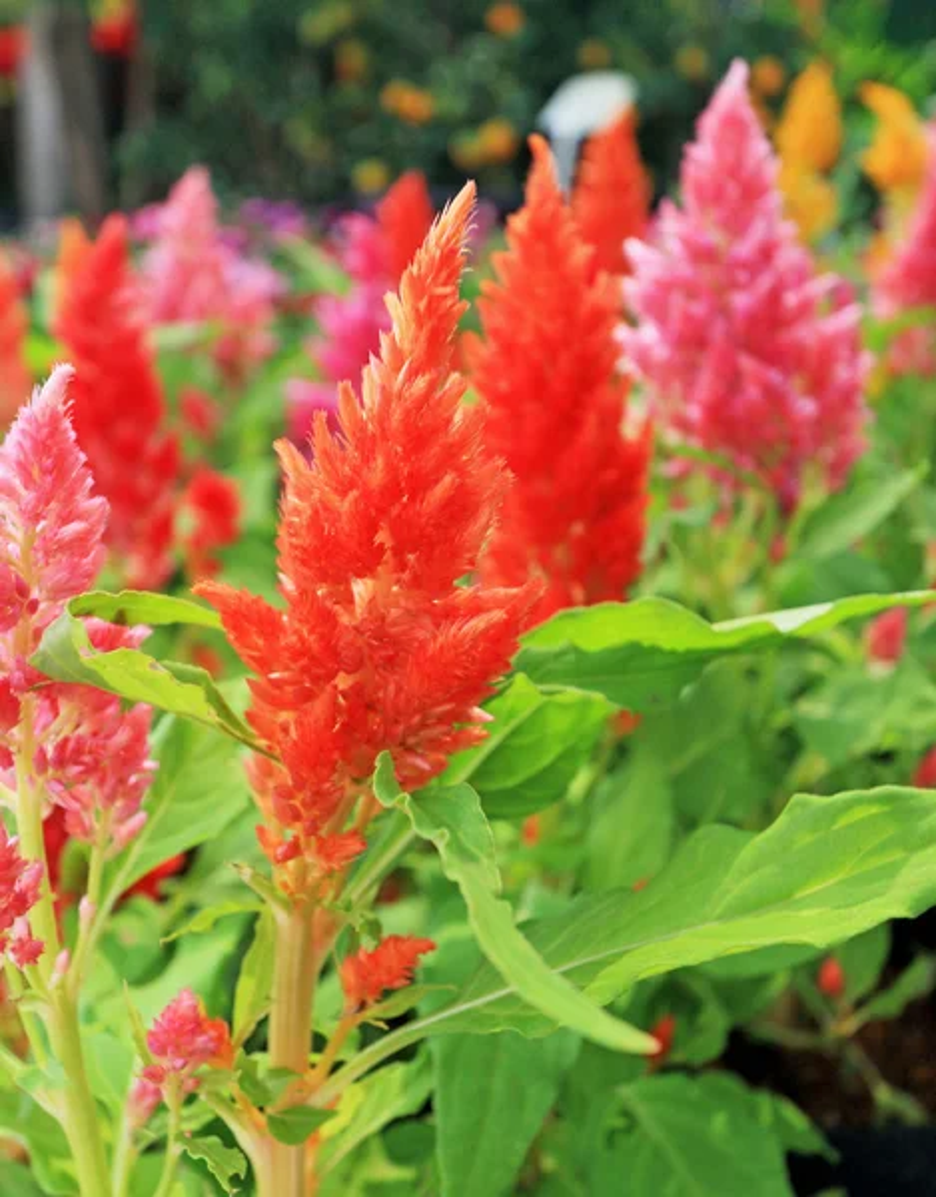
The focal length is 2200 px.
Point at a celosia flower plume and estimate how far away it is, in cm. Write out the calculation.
Position in the image: (378, 583)
Endpoints: (312, 882), (468, 188)
Size in the image = √((468 − 312)² + (882 − 188)²) = 711 px
True size ≈ 12.1 cm
Distance from the camera = focal length × true size / size in the image = 2200 × 12.1 / 711 = 37.4 cm
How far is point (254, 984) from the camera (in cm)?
41.1
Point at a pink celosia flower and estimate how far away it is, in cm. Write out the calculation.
Position in the image: (745, 314)
Endpoints: (717, 90), (793, 505)
Size in the image = √((793 − 717)² + (505 − 90)²) = 422 px
True size ≈ 10.9 cm
Distance from the camera = focal length × true size / size in the image = 2200 × 10.9 / 422 = 56.8 cm
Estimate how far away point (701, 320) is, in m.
0.568
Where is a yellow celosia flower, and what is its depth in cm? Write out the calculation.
Position in the image: (811, 120)
Endpoints: (809, 166), (815, 60)
Size in the image = √((815 − 809)² + (166 − 60)²) = 106 px
True size ≈ 5.4 cm
Distance from the camera = focal length × true size / size in the image = 2200 × 5.4 / 106 = 112.1 cm
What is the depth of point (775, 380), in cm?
55.6
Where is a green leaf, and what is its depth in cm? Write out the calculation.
Position in the image: (493, 912)
Endpoints: (386, 753), (637, 1052)
Size in the image = √((637 − 386)² + (1052 − 753)²) = 390 px
True size ≈ 6.1 cm
Distance from the camera = focal length × true size / size in the image = 2200 × 6.1 / 390 = 34.4 cm
